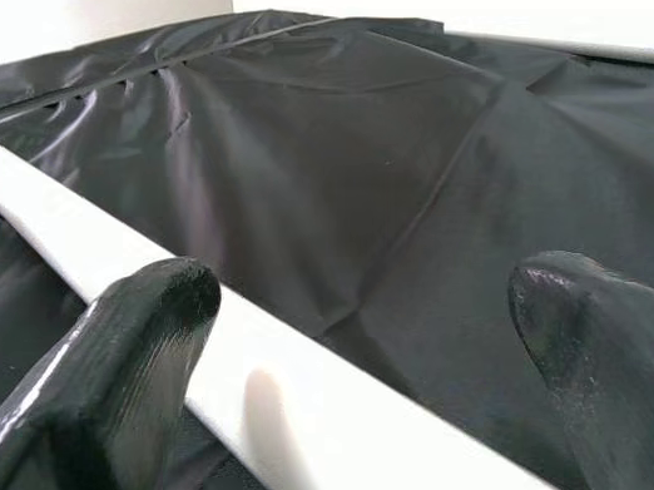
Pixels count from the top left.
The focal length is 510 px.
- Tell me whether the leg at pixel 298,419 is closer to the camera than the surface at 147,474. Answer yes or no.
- no
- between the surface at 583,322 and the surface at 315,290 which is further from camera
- the surface at 315,290
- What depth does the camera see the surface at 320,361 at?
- approx. 128 millimeters
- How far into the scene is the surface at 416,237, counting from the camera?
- approx. 231 millimeters
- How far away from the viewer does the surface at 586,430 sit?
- approx. 80 millimeters
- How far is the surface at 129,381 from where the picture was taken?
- approx. 66 millimeters
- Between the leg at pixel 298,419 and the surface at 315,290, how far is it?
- approx. 91 millimeters
